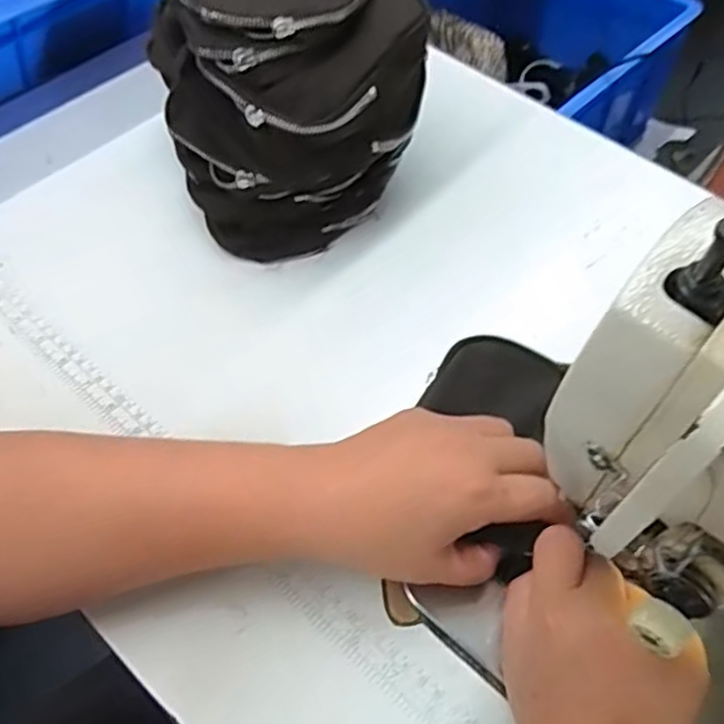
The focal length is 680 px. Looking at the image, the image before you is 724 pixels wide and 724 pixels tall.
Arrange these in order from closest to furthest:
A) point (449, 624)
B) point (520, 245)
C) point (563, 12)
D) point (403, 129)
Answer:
point (449, 624) < point (403, 129) < point (520, 245) < point (563, 12)

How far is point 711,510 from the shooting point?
0.701 ft

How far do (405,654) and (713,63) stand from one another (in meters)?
1.456

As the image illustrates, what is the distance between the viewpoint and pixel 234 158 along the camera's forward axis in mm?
460

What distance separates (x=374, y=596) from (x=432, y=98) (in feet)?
1.375

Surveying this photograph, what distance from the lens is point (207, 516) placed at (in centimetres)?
32.4

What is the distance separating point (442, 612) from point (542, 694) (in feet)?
0.278

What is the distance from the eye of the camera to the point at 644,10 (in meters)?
1.086

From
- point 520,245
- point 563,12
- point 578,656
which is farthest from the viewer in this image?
point 563,12

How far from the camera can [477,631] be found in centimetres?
35.6

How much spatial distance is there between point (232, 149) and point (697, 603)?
374 millimetres

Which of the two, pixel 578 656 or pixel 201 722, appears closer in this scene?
pixel 578 656

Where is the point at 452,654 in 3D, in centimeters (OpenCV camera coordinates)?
(4.8, 15.4, 35.2)

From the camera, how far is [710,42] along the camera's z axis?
4.610 ft

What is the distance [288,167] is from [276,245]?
0.061 metres

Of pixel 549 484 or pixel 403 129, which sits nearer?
pixel 549 484

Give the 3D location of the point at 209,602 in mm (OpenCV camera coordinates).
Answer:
(-81, 128, 359)

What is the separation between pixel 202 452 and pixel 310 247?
210mm

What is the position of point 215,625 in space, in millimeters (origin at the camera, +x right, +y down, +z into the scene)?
(-78, 139, 355)

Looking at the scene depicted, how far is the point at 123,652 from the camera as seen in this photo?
344 millimetres

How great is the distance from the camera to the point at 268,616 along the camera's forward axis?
35.9 cm

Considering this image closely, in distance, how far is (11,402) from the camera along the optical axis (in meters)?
0.427

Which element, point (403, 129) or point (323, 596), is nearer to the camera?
point (323, 596)
